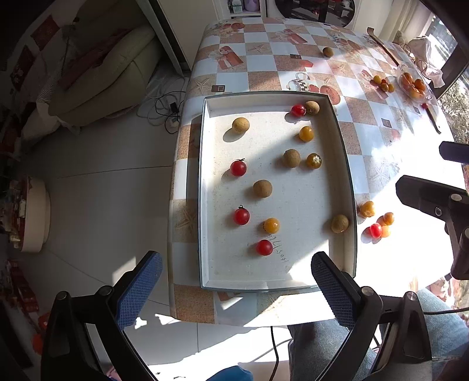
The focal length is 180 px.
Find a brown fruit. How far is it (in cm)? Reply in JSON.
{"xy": [263, 187], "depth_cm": 23.6}
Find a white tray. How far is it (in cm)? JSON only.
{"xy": [305, 199], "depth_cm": 24.7}
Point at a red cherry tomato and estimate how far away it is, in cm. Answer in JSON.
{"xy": [238, 168], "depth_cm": 24.7}
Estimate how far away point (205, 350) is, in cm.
74.5
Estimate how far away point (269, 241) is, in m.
0.243
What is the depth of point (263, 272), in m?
0.237
